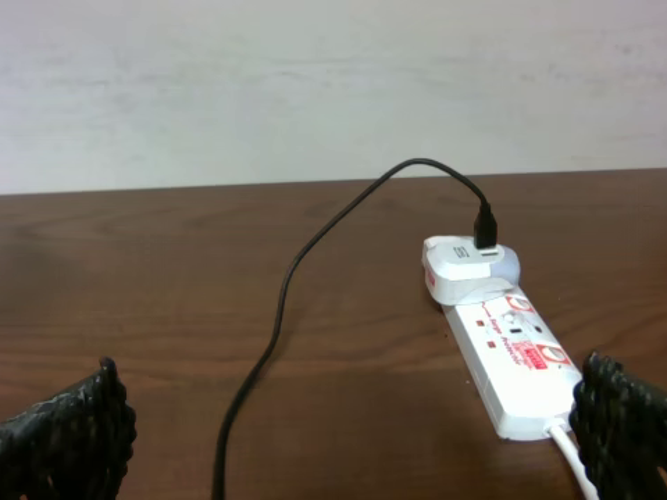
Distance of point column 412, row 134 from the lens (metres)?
The depth is 0.595 m.
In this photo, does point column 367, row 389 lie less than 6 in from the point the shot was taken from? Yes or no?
no
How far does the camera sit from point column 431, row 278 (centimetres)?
35.0 cm, roughly.
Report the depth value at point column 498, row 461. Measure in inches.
I'd estimate 10.2 in.
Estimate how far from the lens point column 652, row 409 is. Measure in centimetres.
7.1 cm from the camera.
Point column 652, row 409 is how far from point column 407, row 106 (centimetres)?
About 54.9 cm.
